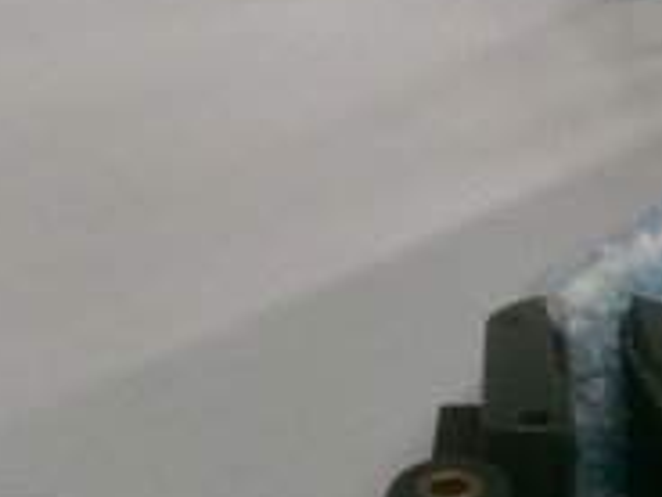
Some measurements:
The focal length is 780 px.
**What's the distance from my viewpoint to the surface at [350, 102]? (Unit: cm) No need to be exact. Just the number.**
18

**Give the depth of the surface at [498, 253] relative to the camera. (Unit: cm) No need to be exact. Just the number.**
16

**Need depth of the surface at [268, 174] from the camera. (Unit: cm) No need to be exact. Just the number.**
16

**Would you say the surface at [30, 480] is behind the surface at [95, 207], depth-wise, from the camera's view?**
no

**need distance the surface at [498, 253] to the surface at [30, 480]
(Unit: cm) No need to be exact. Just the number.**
9

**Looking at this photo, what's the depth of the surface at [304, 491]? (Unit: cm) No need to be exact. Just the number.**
13

